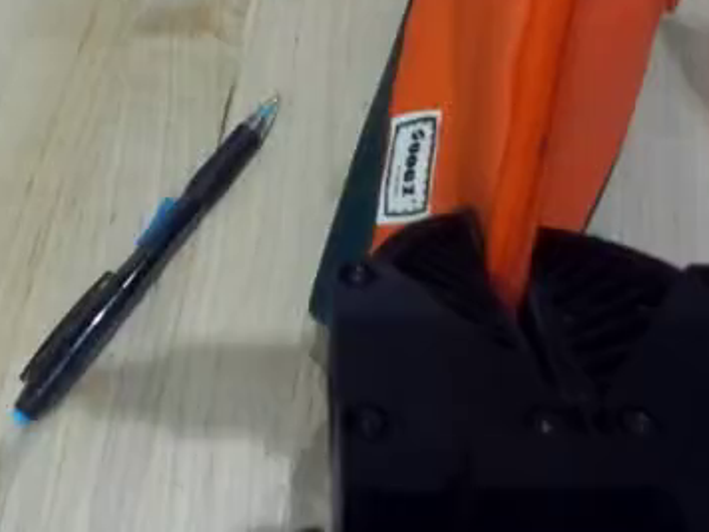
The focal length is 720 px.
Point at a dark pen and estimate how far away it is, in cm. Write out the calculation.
Position in the image: (150, 254)
Opposite edges: (16, 414), (273, 100)
Apparent size = √((273 − 16)² + (414 − 100)²) = 406 px
Physical size ≈ 14.4 cm
Distance from the camera = focal length × physical size / apparent size = 720 × 14.4 / 406 = 25.5 cm
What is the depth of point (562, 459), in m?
0.100
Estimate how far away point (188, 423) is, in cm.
24.8
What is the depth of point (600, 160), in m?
0.215
